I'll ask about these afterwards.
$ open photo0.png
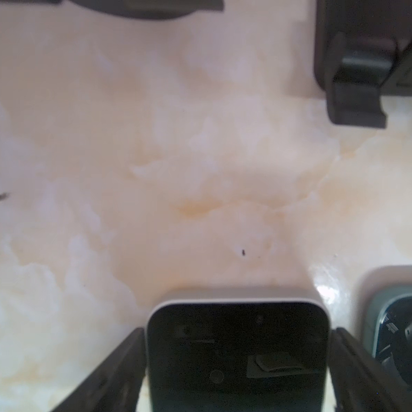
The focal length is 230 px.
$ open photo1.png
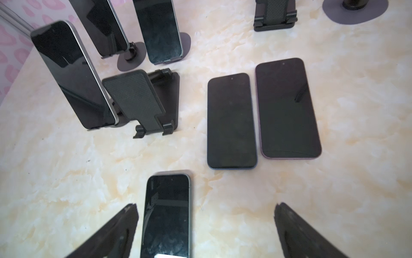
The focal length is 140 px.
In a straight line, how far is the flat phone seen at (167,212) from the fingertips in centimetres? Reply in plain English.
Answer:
The flat phone seen at (167,212) lies roughly 13.4 centimeters from the fingertips.
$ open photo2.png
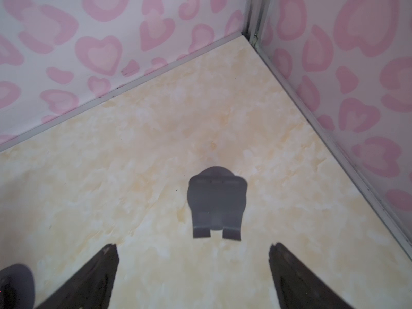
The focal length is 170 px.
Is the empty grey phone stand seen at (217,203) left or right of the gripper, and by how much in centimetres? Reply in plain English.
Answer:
Laterally, the empty grey phone stand seen at (217,203) lies away from the gripper tips by 2.9 centimeters right.
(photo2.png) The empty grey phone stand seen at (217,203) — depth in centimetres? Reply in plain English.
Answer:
In camera coordinates, the empty grey phone stand seen at (217,203) has a depth of 18.6 centimeters.
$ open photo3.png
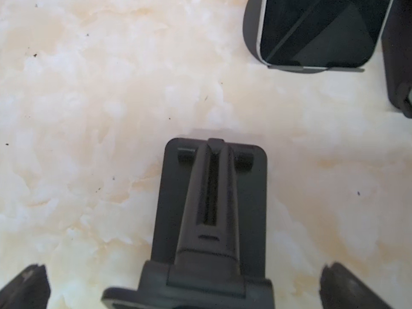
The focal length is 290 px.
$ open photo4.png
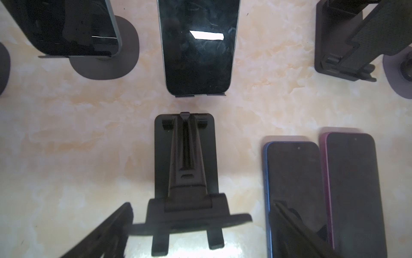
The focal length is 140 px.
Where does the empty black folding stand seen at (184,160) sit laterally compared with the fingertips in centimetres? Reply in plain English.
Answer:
I need to move sideways to line up with the empty black folding stand seen at (184,160), and the move is 1.1 centimeters left.
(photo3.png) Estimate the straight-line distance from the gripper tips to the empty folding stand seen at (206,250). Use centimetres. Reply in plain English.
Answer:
The distance separating the empty folding stand seen at (206,250) from the fingertips is 2.4 centimeters.
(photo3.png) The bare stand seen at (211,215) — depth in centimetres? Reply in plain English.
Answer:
Looking through the camera, the bare stand seen at (211,215) is about 13.5 centimeters away.
